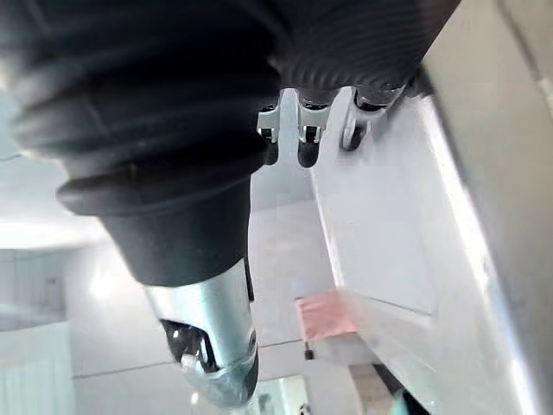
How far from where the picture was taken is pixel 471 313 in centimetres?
11.7

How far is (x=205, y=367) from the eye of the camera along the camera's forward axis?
0.094m

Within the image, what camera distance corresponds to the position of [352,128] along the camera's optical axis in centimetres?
15.6

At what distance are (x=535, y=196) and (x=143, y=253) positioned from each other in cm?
9.9

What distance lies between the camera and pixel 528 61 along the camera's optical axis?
0.265 ft

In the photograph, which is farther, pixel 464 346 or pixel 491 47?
pixel 464 346

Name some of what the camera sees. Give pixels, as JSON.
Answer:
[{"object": "pink towel", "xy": [324, 316]}]

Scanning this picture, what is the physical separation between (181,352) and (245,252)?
45 millimetres

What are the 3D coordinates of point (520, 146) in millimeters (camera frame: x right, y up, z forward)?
(73, 20, 75)

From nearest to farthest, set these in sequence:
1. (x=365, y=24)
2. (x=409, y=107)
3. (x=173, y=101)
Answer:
(x=173, y=101), (x=365, y=24), (x=409, y=107)

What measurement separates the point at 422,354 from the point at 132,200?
0.167 m

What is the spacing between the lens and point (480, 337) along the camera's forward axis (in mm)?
93

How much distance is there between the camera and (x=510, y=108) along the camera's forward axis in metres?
0.086

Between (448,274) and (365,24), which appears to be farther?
(448,274)

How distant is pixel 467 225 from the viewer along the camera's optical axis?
0.215 feet

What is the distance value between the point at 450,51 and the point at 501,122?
0.042 m

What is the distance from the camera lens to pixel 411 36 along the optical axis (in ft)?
0.267

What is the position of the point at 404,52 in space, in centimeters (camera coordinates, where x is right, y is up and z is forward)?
(4.5, 5.4, 8.6)
